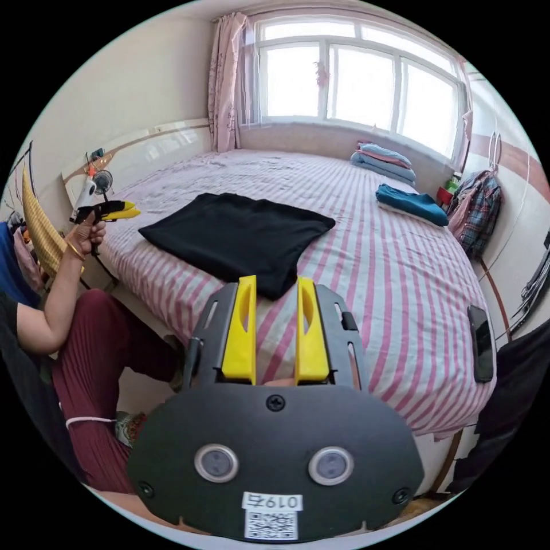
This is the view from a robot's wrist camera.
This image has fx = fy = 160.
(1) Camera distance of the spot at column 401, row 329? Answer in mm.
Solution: 278 millimeters
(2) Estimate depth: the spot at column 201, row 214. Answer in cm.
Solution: 63.3 centimeters
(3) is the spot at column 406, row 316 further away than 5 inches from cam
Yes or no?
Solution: yes
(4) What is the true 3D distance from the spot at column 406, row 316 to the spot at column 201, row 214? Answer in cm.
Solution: 81.2 centimeters
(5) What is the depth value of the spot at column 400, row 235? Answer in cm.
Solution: 53.2 centimeters
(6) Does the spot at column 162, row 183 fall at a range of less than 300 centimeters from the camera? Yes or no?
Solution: yes
